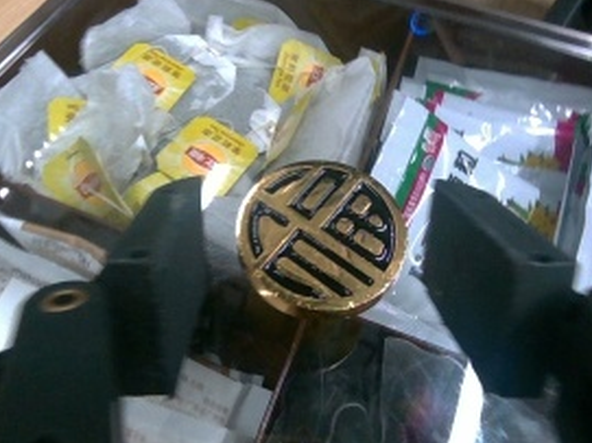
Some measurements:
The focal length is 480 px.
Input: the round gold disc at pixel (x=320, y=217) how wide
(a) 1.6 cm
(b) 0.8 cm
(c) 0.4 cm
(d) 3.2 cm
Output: (d) 3.2 cm
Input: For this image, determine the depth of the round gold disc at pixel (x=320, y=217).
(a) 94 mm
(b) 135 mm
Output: (a) 94 mm
